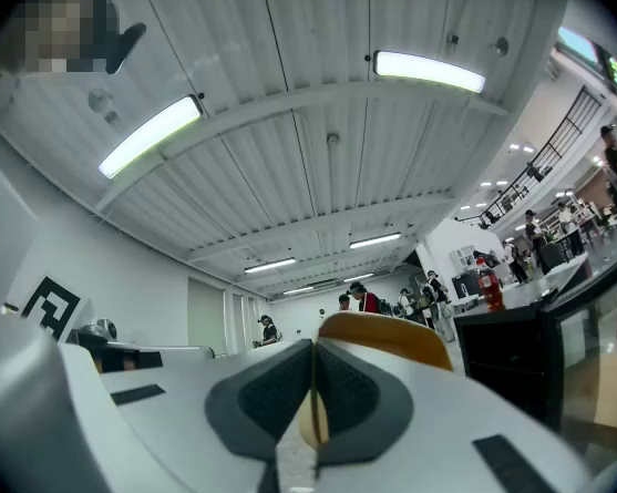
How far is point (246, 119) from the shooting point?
1.164m

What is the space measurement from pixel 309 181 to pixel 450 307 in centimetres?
343.1

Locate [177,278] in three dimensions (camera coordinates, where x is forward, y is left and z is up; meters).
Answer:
(2.908, 2.686, -0.626)

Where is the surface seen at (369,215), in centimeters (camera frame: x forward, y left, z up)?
(275.8, -104.2, 54.0)

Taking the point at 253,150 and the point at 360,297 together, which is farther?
the point at 360,297

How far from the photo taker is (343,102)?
129.8cm

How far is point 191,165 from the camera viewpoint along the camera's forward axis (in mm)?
1542

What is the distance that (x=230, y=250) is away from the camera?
2890 mm

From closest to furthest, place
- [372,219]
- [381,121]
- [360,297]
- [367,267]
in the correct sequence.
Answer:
[381,121]
[360,297]
[372,219]
[367,267]

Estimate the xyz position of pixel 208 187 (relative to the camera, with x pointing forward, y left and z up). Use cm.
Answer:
(186.3, 123.2, 73.7)

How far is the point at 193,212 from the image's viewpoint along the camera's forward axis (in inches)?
84.01

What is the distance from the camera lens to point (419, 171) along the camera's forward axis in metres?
2.202

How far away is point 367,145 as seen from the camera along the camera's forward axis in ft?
5.785

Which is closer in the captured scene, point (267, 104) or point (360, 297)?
point (267, 104)

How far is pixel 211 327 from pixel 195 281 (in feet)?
3.851

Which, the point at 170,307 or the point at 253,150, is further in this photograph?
the point at 170,307

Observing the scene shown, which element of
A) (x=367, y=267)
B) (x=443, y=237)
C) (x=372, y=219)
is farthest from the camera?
(x=367, y=267)

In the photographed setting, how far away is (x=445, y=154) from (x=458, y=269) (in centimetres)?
298.0

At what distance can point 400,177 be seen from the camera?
2.299 metres

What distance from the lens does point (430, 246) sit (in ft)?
12.042

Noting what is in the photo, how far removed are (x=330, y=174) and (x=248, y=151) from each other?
1046 millimetres

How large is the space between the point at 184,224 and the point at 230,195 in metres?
0.990

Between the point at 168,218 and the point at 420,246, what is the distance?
5597 mm
